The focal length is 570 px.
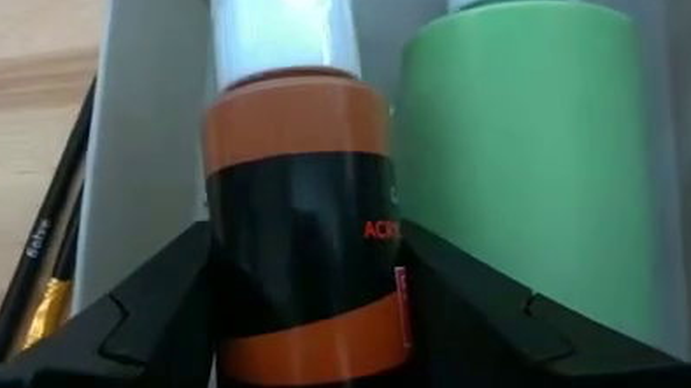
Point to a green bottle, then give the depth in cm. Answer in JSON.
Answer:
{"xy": [518, 143], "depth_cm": 12.1}

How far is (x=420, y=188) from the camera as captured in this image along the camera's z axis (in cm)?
12.9

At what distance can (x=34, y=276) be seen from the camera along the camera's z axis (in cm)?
16.5

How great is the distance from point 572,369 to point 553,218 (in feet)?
0.20

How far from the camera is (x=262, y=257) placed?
0.09 metres

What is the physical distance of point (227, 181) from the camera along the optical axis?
0.09 meters

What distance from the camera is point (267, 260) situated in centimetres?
8.6

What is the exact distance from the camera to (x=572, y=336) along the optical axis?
71 mm

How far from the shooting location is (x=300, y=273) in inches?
3.36

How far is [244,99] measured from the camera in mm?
91

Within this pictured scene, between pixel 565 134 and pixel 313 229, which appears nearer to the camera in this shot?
pixel 313 229

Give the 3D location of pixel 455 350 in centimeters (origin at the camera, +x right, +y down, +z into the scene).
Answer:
(1.5, 2.2, 8.5)

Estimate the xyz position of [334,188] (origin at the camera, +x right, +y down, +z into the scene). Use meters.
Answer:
(-0.002, -0.001, 0.088)

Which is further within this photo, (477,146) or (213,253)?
(477,146)

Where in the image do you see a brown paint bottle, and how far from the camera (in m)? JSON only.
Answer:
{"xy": [306, 246], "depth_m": 0.086}

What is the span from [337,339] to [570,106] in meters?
0.07

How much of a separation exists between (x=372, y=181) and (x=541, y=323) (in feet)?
0.10

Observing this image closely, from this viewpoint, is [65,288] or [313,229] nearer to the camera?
[313,229]
